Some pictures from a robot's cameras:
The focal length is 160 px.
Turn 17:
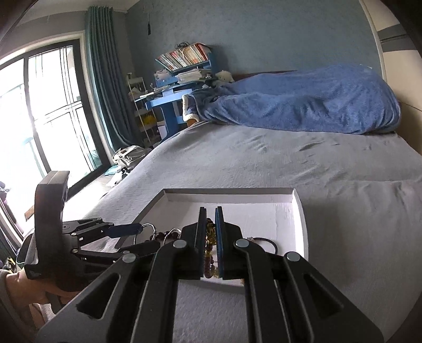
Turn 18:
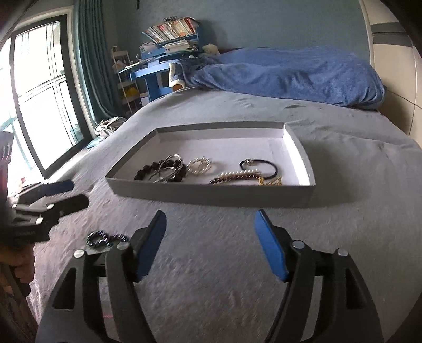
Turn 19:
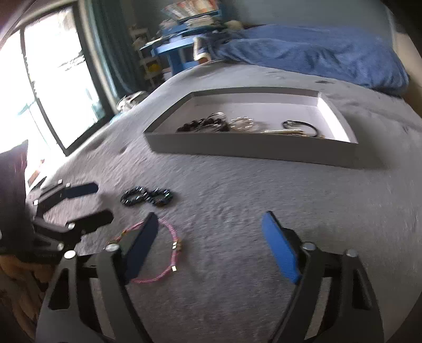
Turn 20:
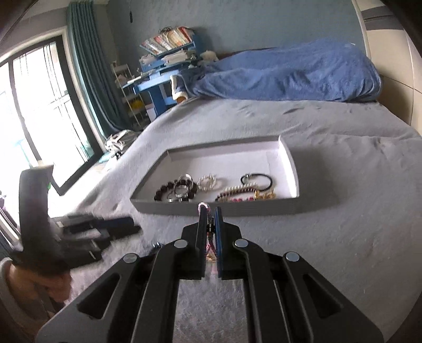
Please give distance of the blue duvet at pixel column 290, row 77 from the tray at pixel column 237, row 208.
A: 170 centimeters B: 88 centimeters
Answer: B
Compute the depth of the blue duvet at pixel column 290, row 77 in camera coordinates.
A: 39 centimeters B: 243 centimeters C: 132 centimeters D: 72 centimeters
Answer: D
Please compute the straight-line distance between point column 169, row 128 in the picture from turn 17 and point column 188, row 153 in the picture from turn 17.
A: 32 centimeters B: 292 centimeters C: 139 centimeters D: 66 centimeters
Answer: C
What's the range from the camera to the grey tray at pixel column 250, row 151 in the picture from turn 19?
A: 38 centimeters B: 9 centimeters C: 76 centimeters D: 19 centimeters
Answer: D
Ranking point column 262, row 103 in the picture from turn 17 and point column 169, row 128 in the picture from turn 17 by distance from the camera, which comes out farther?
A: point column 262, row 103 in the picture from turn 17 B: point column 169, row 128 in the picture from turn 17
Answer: B
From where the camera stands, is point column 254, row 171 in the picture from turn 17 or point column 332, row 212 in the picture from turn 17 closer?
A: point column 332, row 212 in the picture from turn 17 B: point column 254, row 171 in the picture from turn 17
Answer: A
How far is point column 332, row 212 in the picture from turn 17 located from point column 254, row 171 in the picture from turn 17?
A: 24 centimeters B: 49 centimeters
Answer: A
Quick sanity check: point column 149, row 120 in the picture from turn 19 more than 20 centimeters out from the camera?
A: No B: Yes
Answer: B
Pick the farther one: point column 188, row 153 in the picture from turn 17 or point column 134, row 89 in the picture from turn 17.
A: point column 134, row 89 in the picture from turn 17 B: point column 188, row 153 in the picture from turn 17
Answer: A
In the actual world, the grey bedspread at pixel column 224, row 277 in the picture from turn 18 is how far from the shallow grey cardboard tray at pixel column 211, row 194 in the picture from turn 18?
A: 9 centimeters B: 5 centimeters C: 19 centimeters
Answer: A
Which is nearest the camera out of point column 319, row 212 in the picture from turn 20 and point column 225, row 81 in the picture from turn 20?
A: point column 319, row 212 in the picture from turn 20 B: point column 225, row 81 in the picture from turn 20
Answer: A
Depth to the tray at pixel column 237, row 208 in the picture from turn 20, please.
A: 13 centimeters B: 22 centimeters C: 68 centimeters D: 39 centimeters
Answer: B
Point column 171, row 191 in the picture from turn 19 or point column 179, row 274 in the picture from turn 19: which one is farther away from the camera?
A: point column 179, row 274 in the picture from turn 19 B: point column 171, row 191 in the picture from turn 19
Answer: B
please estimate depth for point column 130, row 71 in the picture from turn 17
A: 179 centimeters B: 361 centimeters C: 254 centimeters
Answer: A
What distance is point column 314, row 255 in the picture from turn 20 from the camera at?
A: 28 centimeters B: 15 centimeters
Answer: B
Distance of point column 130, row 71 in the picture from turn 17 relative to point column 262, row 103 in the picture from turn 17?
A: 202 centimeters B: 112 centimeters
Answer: A
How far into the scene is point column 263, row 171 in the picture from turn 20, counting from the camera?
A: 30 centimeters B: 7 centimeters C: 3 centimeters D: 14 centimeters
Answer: A
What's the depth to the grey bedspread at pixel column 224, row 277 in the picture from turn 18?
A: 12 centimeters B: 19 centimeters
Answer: A
